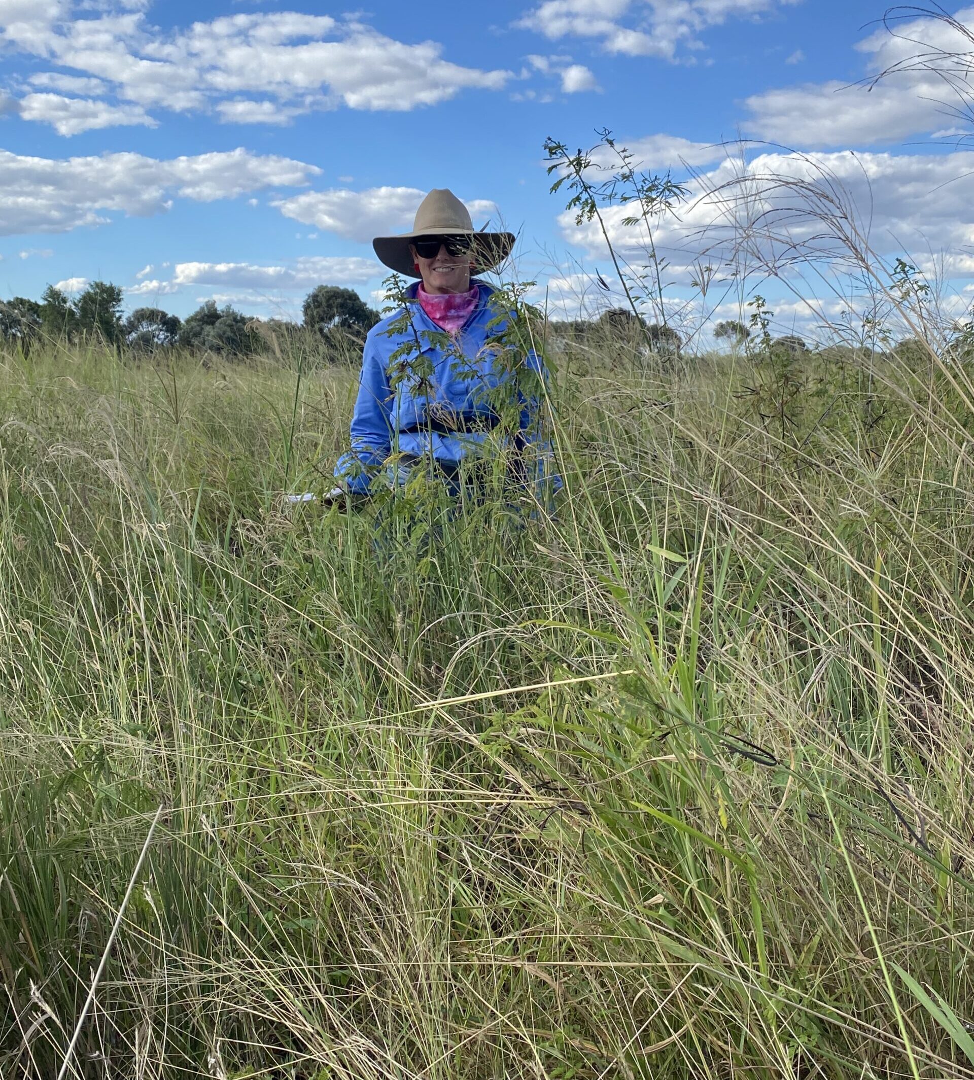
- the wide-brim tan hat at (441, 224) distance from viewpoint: 386.6 centimetres
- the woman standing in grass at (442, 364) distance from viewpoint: 342.0 centimetres
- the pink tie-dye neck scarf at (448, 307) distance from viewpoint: 375.8 centimetres
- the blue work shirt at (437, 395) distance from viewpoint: 303.5 centimetres
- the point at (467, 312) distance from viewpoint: 373.7 centimetres
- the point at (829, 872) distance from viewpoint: 195.9 centimetres
